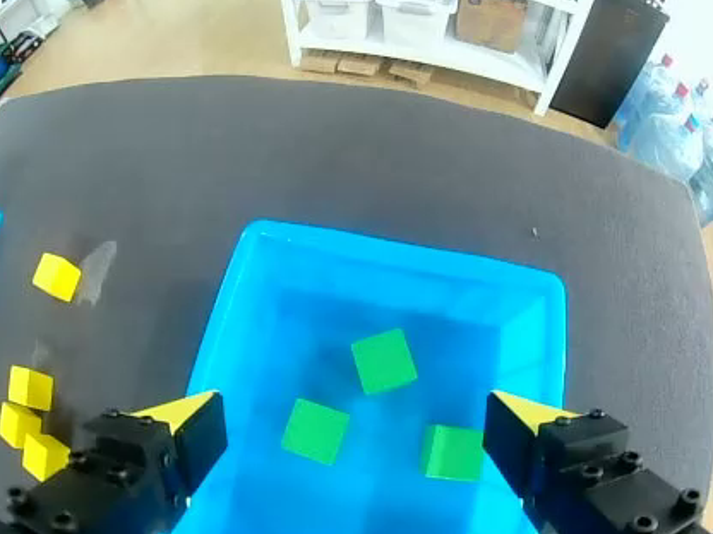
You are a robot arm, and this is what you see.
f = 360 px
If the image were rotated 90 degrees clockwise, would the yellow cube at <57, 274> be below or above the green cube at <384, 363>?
above

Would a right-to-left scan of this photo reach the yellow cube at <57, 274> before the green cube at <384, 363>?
no

